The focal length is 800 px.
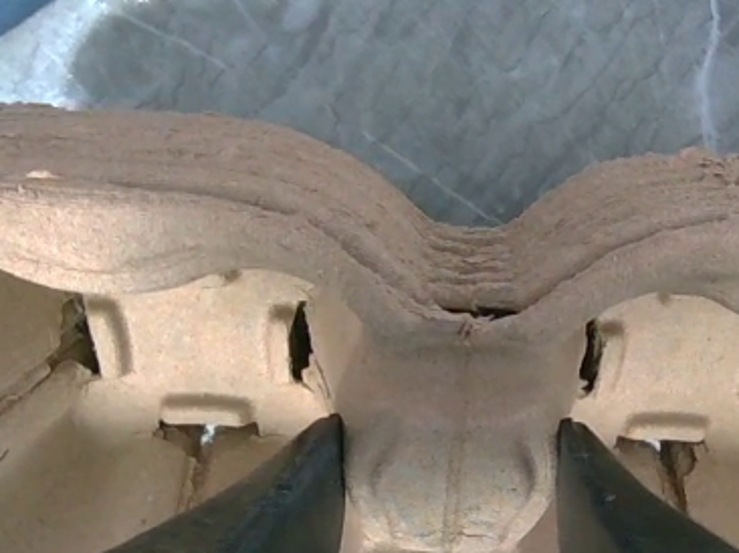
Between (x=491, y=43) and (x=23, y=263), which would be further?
(x=491, y=43)

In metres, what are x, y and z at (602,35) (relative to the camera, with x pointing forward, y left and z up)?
(0.171, -0.050, 0.052)

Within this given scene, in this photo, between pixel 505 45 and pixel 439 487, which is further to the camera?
pixel 505 45

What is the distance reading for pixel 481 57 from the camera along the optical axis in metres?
0.18

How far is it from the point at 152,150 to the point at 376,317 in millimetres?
42

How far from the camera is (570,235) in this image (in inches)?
5.11

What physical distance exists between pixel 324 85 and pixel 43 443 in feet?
0.32

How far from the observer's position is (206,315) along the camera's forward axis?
6.55 inches

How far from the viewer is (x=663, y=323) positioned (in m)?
0.15

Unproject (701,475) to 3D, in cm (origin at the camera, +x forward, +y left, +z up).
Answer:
(16.6, -7.4, -4.4)

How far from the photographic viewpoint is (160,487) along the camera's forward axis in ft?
0.59

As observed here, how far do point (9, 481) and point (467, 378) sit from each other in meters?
0.10

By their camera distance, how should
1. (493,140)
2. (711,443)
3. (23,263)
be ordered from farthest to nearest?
(493,140) → (711,443) → (23,263)

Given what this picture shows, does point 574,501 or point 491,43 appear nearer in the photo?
point 574,501

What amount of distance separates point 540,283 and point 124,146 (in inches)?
2.64

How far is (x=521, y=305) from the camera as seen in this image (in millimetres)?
128

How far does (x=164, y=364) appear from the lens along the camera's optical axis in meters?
0.17

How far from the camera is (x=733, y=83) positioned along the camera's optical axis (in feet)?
0.57

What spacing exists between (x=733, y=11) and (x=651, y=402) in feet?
0.28

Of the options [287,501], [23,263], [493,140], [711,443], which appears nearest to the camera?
[287,501]

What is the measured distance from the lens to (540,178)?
18.7cm

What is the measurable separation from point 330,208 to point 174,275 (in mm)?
25

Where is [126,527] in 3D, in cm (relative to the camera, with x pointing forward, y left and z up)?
(17.2, 5.1, -5.4)
